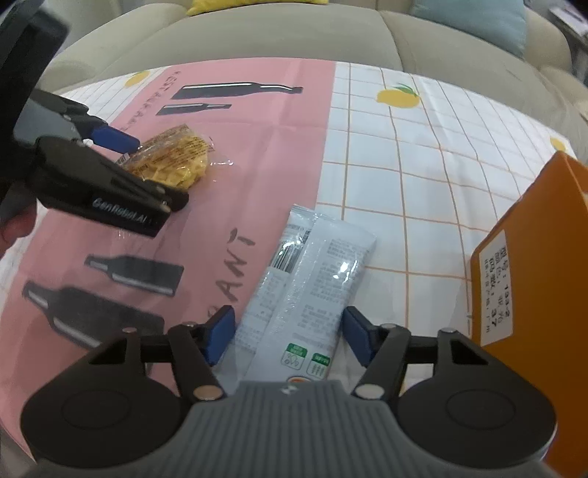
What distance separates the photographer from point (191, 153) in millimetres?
210

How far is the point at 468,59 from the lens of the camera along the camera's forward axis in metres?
0.407

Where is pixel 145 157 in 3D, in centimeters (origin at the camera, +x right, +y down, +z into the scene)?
(-12.0, -7.6, 20.0)

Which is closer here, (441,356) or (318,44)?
(441,356)

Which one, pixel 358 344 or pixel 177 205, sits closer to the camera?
pixel 358 344

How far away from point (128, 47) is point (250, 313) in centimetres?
86.5

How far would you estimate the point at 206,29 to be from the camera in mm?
485

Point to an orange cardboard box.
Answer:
(529, 279)

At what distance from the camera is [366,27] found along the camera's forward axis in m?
0.478

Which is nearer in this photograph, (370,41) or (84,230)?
(84,230)

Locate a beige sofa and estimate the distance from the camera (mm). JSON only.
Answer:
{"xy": [276, 33], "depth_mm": 431}

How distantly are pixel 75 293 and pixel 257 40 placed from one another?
50.9cm

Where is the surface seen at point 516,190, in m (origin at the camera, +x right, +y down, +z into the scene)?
(0.246, -0.062, 0.218)

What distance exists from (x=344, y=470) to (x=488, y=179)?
29.3cm

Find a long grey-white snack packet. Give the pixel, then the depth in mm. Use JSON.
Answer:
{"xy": [304, 287], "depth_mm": 171}

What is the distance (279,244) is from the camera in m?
0.187

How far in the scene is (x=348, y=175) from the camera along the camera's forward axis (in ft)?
0.736

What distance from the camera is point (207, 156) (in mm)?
242

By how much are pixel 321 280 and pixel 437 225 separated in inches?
4.25

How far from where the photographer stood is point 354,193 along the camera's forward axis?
214 mm
